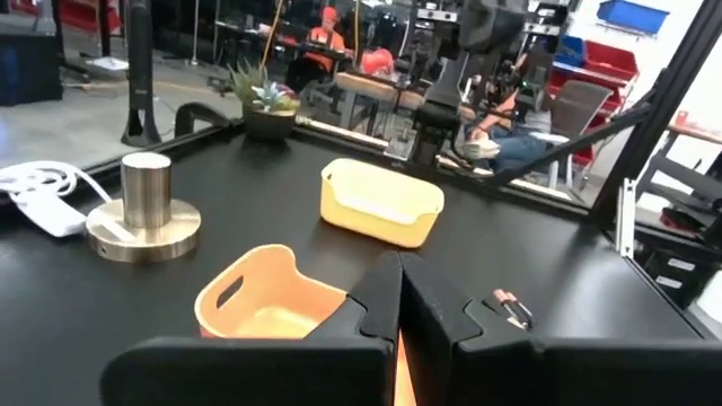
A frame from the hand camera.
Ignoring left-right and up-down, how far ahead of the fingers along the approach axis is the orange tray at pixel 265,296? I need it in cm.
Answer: 16 centimeters
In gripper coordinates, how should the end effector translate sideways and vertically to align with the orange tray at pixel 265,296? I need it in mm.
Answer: left 90 millimeters, down 111 millimeters
